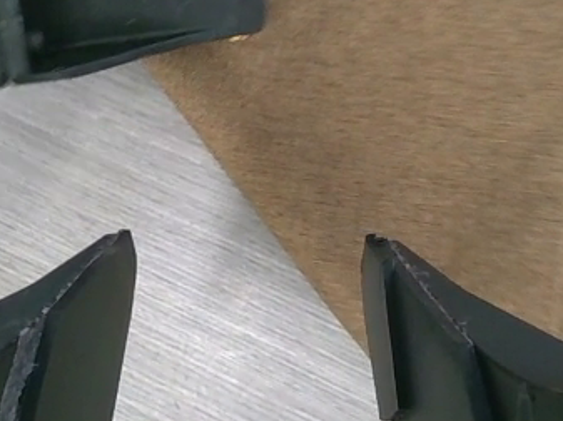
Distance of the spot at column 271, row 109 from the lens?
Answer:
Approx. 24.9 centimetres.
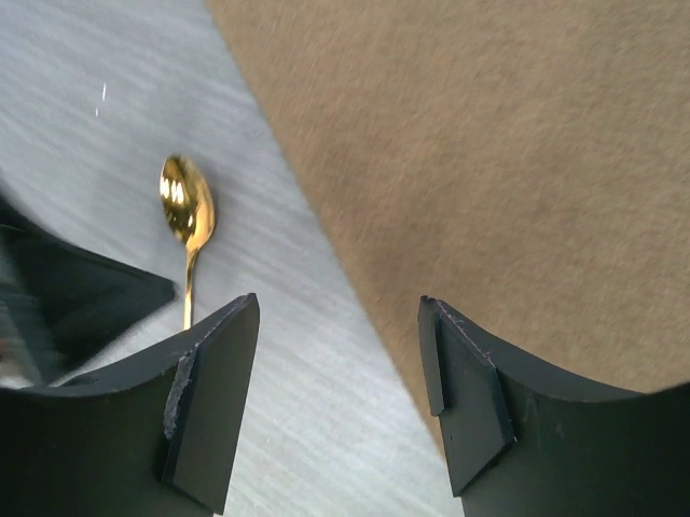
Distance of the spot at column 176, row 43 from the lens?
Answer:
Approx. 32.3 centimetres.
